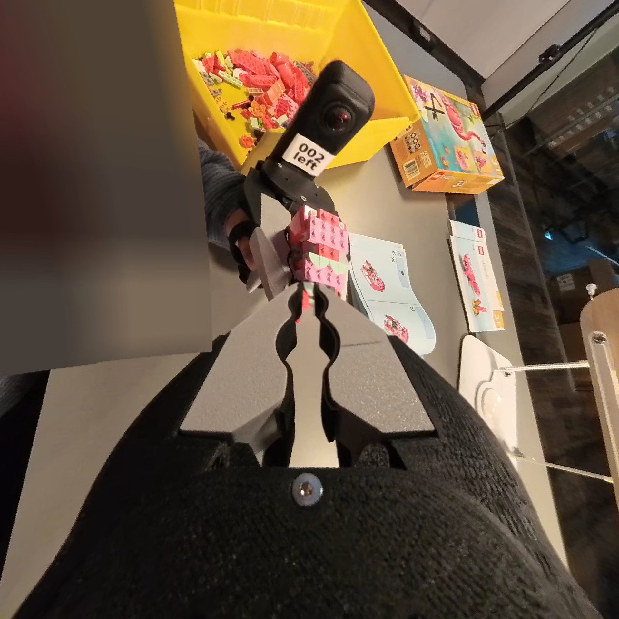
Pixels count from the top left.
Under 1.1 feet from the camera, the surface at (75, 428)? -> Yes.
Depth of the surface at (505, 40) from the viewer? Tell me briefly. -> About 8.1 feet.
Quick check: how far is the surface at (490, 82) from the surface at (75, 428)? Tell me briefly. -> Close to 13.6 feet.
